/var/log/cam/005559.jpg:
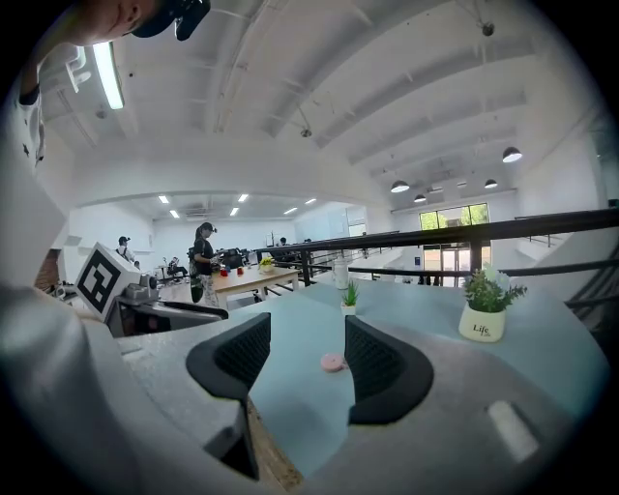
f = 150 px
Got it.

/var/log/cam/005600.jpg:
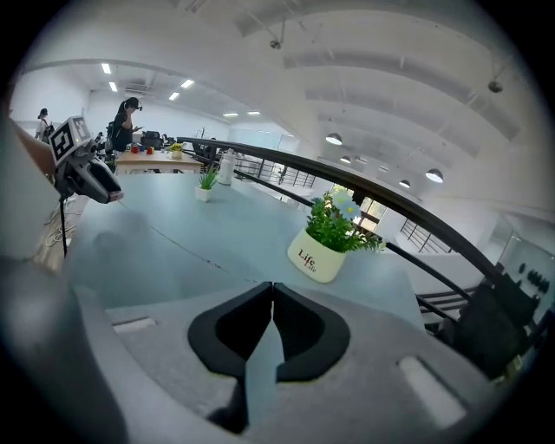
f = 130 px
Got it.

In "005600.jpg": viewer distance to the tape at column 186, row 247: 23 centimetres
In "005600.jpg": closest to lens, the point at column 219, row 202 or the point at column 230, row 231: The point at column 230, row 231
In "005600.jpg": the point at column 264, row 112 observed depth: 297 centimetres
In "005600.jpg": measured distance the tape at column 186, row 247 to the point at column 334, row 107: 532 centimetres
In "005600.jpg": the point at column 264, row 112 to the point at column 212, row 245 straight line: 401 centimetres
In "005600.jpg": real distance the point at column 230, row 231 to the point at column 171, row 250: 15 centimetres
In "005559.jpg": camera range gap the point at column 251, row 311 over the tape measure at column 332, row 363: 34 centimetres
